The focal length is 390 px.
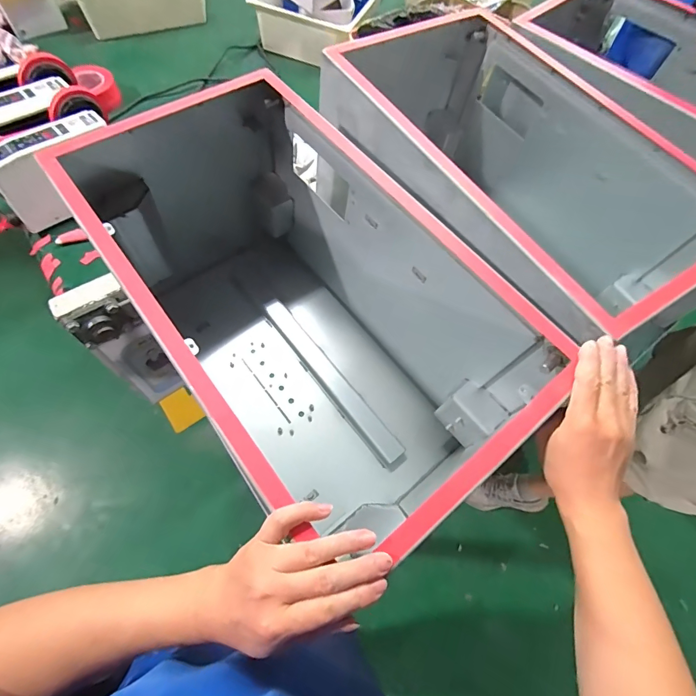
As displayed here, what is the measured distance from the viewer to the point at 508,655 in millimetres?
1145

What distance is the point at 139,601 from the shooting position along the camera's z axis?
288 millimetres

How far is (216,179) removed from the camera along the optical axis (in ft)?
2.092

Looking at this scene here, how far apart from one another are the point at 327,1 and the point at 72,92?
0.660m

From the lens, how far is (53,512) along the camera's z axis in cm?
117.3

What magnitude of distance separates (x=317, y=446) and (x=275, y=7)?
3.601 feet

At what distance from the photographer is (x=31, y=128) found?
656 mm

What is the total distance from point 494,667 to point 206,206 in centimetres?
139.9

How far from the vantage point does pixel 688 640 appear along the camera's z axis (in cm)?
120.9

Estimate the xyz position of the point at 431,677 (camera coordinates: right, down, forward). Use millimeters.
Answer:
(235, 936, 1144)

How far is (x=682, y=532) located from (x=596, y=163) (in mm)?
1288

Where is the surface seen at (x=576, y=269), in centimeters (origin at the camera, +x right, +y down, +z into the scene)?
(41.2, -14.2, 72.9)

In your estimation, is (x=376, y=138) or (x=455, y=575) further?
(x=455, y=575)

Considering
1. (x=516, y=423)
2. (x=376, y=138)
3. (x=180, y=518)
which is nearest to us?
(x=516, y=423)

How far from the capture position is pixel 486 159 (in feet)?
2.470

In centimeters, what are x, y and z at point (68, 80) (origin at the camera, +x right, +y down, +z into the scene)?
(-55.0, -52.6, 73.9)

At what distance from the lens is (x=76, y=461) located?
1.234 metres

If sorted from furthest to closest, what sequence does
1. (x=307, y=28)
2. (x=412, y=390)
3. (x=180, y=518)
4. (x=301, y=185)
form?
(x=180, y=518) > (x=307, y=28) > (x=412, y=390) > (x=301, y=185)

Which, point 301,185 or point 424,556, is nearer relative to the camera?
point 301,185

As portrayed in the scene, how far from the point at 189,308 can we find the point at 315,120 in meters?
0.373

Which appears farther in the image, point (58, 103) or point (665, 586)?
point (665, 586)

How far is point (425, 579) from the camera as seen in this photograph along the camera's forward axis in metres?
1.239

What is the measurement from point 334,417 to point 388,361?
13.6 cm
